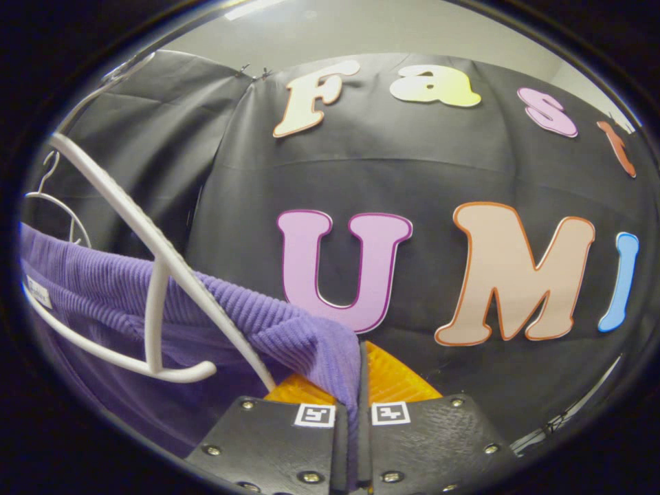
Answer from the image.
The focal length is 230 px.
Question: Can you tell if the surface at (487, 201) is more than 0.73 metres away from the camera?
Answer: no

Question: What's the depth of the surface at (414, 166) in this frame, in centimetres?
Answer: 37.6 centimetres

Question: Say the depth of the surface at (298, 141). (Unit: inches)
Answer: 20.0 inches

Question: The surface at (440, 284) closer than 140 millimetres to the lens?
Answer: no

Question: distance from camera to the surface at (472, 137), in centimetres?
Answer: 32.7 centimetres

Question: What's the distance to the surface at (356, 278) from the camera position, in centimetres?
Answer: 42.1 centimetres

